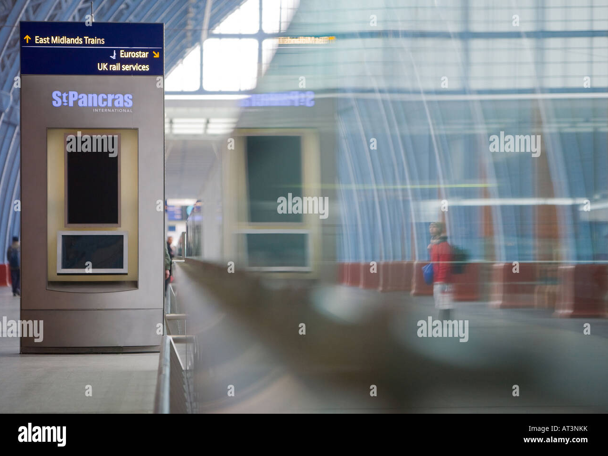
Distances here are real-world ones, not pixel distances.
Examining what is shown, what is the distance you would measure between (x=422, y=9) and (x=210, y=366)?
1615cm

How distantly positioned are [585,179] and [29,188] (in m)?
11.7

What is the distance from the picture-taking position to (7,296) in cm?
2037

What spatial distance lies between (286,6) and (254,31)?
711 millimetres

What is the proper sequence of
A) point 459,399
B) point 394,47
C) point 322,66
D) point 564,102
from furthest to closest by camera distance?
point 394,47 > point 564,102 > point 322,66 > point 459,399

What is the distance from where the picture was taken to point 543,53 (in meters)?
15.8

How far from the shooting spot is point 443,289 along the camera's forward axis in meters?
10.4

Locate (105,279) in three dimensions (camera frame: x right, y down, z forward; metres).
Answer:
(-2.64, 0.68, 8.58)

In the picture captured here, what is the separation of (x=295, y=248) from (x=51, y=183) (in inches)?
132

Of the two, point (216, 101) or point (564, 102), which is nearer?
point (216, 101)

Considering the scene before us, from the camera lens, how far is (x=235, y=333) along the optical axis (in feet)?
35.6

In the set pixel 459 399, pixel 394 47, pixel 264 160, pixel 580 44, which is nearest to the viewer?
pixel 459 399

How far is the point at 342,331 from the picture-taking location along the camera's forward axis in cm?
1254

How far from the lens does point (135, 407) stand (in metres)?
5.09

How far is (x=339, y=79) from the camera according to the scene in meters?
8.53

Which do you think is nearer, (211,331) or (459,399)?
(459,399)

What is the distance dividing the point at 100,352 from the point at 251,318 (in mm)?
4452

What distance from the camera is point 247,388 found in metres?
6.12

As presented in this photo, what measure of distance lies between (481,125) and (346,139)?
543 inches

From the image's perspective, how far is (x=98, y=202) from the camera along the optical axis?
8573 mm

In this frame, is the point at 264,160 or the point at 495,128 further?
the point at 495,128

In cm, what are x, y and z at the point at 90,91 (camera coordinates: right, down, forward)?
(-280, -180, 847)

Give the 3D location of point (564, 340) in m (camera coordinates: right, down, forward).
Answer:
(4.22, 1.82, 10.45)
